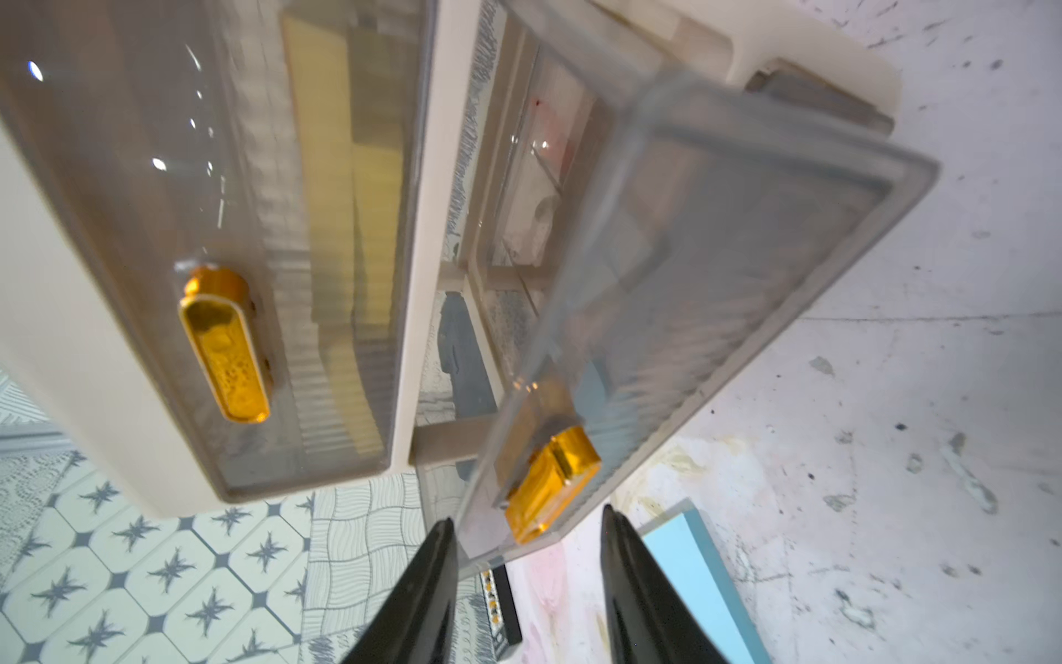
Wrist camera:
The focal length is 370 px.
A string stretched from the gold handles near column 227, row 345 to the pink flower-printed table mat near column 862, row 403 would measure 21.9cm.
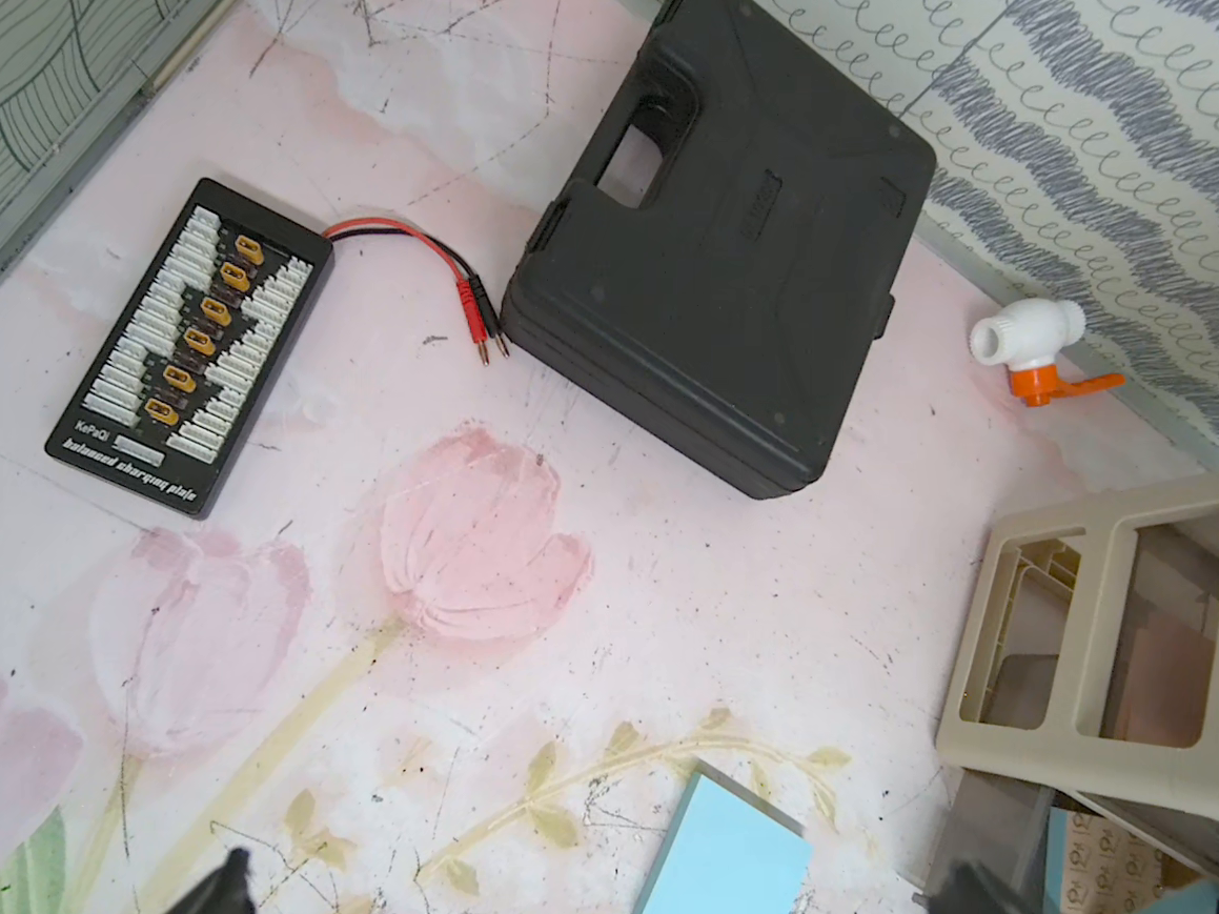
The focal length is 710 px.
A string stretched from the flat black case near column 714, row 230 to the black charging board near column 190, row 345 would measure 26.1cm.
